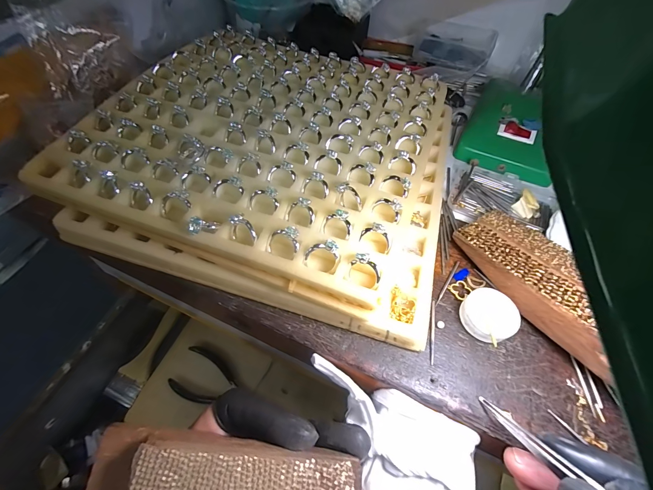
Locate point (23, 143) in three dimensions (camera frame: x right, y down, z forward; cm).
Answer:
(-25.9, -8.7, 25.7)

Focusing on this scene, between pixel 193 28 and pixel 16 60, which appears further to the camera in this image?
pixel 193 28

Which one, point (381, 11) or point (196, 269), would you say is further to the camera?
point (381, 11)

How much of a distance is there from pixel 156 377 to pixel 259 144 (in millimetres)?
336

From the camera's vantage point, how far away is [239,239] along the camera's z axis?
19.2 cm

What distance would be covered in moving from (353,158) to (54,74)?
10.25 inches

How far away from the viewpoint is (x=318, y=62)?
1.027 feet

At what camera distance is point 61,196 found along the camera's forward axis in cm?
21.0

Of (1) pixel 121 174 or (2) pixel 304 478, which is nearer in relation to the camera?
(2) pixel 304 478

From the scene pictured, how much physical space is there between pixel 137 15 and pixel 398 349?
1.272 ft

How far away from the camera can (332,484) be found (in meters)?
0.144

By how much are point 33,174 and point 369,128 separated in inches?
9.85

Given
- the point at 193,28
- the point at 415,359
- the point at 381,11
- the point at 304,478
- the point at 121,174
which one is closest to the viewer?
the point at 304,478

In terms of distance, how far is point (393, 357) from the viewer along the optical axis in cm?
18.3

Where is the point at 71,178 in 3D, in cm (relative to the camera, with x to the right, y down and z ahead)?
(-17.8, -4.6, 21.0)

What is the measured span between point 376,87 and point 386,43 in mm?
170

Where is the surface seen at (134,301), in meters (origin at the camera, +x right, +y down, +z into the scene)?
(-0.241, 0.071, 0.378)

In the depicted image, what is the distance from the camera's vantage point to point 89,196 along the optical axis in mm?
205

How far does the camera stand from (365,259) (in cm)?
17.0

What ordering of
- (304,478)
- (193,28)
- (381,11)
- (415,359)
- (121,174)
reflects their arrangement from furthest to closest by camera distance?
(381,11), (193,28), (121,174), (415,359), (304,478)

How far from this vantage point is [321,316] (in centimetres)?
18.8

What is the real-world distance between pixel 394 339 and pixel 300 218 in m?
0.098

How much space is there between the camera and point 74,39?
248 millimetres
